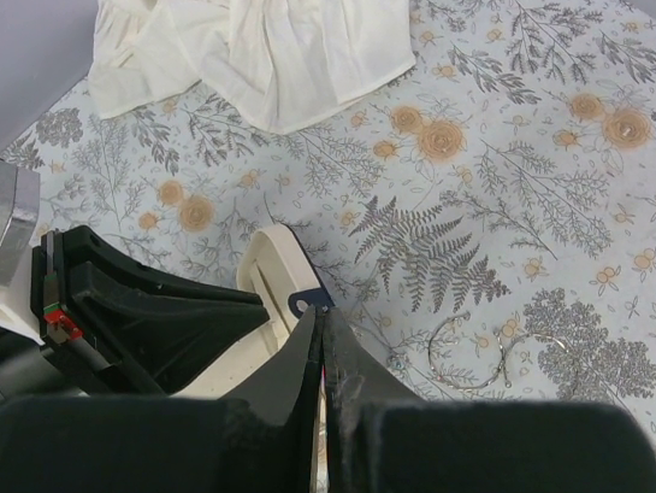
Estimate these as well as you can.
distance camera point (21,289)
Measure in inches. Just the number. -> 8.3
distance camera point (424,277)
Measure in inches. Just the number. -> 17.5
distance camera point (342,62)
Measure in inches. Just the number. -> 19.5
distance camera point (622,247)
Measure in inches. Just the number. -> 16.5
distance camera point (129,263)
Measure in inches. Just the number. -> 10.5
distance camera point (541,277)
Measure in inches. Just the number. -> 16.7
Estimate depth: point (409,280). Measure in inches. Just the number. -> 17.5
Let me check the distance from point (424,277) to point (129,263). Measure in inches. Just the number. -> 10.6
